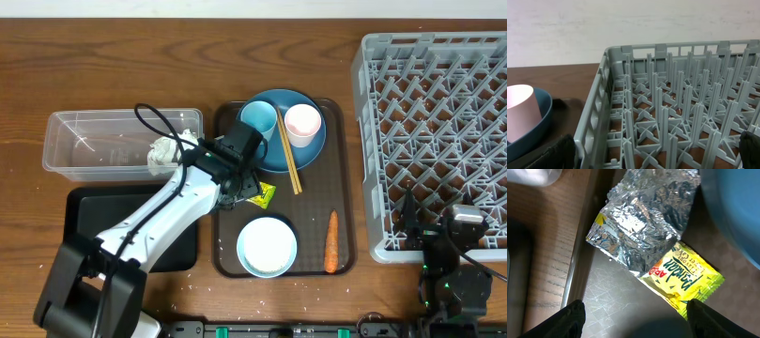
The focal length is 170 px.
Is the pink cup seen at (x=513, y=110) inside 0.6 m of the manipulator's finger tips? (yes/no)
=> Yes.
